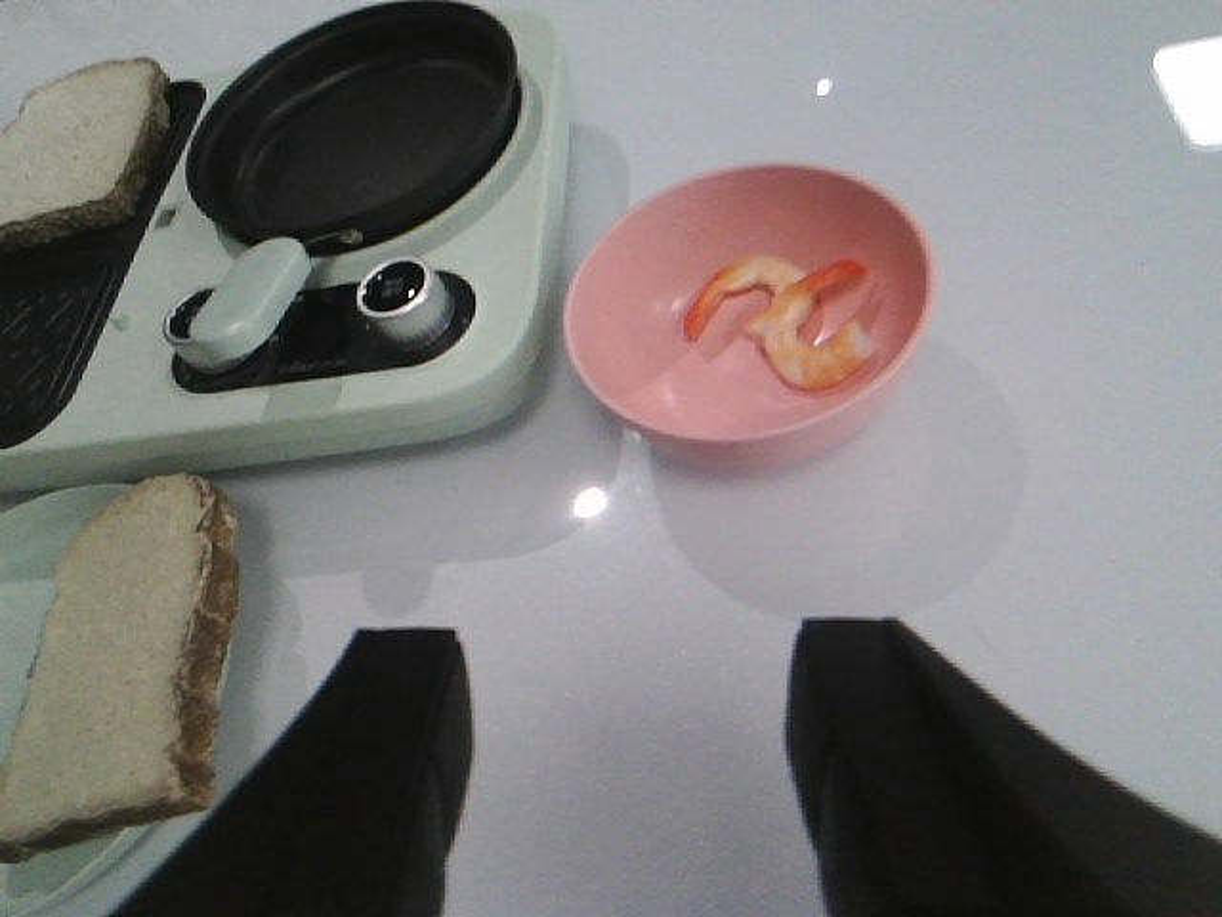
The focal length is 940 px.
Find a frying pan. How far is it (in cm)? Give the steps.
Position in the image: (354, 132)
Endpoints: (199, 203), (516, 56)
Span in pixels = √((516 - 199)² + (203 - 56)²) = 349 px
Real span ≈ 15.7 cm
Depth = focal length × real span / span in pixels = 940 × 15.7 / 349 = 42.3 cm
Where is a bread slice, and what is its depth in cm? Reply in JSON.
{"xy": [117, 725], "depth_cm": 32.2}
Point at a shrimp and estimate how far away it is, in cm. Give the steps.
Position in the image: (753, 272)
Endpoints: (684, 317), (787, 259)
Span in pixels = √((787 - 684)² + (317 - 259)²) = 118 px
Real span ≈ 4.8 cm
Depth = focal length × real span / span in pixels = 940 × 4.8 / 118 = 38.2 cm
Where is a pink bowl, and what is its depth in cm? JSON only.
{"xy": [707, 400], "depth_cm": 37.8}
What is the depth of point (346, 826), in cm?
7.6
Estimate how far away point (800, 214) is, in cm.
37.5
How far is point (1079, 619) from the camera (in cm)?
30.4
